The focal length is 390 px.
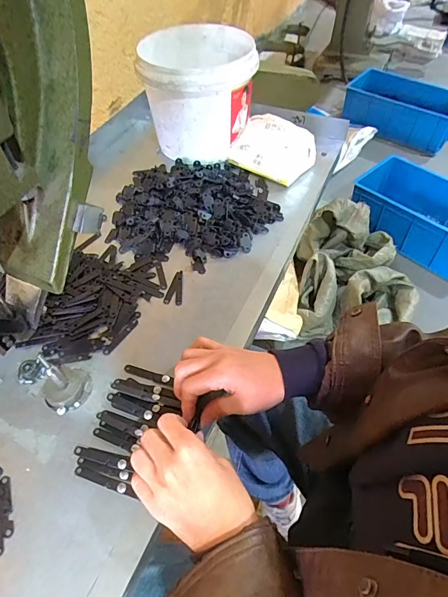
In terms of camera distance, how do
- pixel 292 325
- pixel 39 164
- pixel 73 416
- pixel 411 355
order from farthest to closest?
1. pixel 292 325
2. pixel 73 416
3. pixel 411 355
4. pixel 39 164

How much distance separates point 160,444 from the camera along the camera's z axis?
12.45 inches

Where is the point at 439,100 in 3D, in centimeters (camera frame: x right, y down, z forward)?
(118.2, -108.5, 211.6)

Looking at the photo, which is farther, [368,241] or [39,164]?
[368,241]

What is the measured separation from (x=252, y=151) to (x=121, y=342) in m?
0.38

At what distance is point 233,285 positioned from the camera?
493 mm

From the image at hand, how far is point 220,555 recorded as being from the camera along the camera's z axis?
0.26 meters

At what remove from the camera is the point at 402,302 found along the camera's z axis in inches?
53.32

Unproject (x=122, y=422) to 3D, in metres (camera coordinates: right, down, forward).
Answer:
(-0.101, 0.123, 0.384)

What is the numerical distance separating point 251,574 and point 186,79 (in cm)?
57.2

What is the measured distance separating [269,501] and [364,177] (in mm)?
1313

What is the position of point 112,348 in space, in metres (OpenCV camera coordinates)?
(-0.128, 0.057, 0.443)

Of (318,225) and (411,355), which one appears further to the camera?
(318,225)

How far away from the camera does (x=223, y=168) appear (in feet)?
2.14

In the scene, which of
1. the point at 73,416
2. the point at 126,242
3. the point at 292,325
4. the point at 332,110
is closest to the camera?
the point at 73,416

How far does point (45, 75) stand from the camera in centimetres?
24.6

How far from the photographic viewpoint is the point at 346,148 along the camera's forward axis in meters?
2.01

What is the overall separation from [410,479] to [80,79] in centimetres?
31.5

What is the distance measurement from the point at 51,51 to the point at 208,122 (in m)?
0.39

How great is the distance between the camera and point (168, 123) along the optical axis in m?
0.62

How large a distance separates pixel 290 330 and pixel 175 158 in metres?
0.77

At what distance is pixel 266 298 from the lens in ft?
1.61

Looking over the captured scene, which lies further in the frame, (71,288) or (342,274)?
(342,274)
